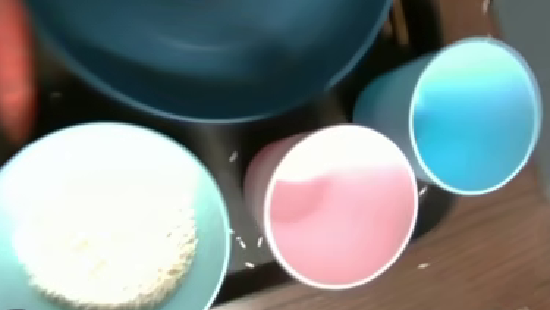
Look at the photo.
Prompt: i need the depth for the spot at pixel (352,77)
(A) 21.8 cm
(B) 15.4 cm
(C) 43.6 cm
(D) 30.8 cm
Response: (D)

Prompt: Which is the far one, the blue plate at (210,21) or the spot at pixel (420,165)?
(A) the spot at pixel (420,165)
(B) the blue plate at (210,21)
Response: (B)

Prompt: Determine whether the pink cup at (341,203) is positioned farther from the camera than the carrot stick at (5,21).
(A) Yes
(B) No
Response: (A)

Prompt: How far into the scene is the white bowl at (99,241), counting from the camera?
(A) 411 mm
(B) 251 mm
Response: (B)

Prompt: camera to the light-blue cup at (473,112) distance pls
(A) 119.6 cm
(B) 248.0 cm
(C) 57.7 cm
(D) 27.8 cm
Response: (D)

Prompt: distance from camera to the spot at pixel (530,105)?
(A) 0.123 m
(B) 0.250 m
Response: (B)

